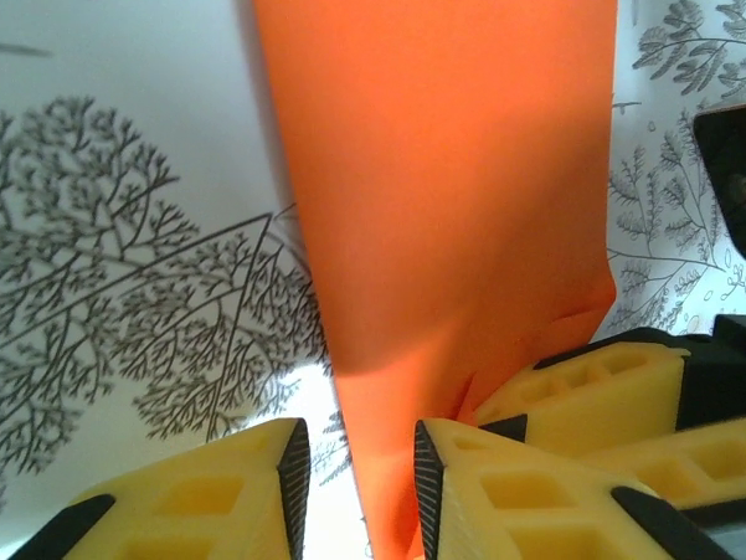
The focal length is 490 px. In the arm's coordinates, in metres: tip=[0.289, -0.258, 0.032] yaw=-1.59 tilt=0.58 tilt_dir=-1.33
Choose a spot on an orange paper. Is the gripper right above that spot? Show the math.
Orange paper: at (441, 91)
Where the gripper would land: (319, 397)
Gap right in the image: about 0.029 m
Gap up in the image: about 0.065 m
Image right, in the arm's axes = (cos(yaw), sin(yaw)) = (cos(-1.59), sin(-1.59)) = (-0.019, -1.000)
Image up, in the arm's axes = (-sin(yaw), cos(yaw)) = (1.000, -0.019)
Move = gap right * image right + gap up * image up = 0.029 * (-0.019, -1.000) + 0.065 * (1.000, -0.019) = (0.064, -0.030) m
New position = tip + move = (0.289, -0.258) + (0.064, -0.030) = (0.353, -0.288) m
Distance to move = sqrt(0.064^2 + (-0.030)^2) = 0.071 m
Lined up (within 0.02 m)? 0.071 >= 0.02, so no
